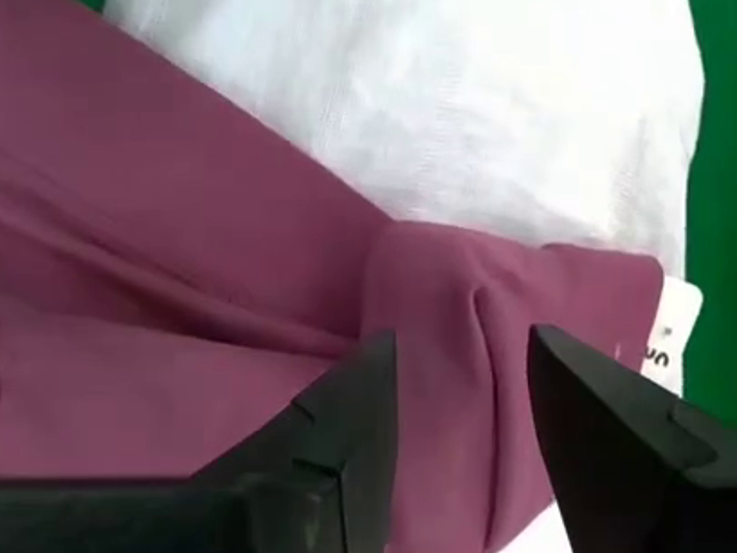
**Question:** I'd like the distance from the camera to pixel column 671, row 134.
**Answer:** roughly 7.4 inches

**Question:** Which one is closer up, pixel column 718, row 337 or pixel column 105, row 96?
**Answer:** pixel column 105, row 96

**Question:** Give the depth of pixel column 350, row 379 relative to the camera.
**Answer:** roughly 3.2 inches

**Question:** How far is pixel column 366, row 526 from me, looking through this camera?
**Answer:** roughly 3.2 inches

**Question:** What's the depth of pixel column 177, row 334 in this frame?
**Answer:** roughly 5.9 inches

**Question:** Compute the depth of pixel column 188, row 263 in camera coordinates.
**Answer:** roughly 6.1 inches

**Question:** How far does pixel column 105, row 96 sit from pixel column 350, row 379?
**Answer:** roughly 4.3 inches

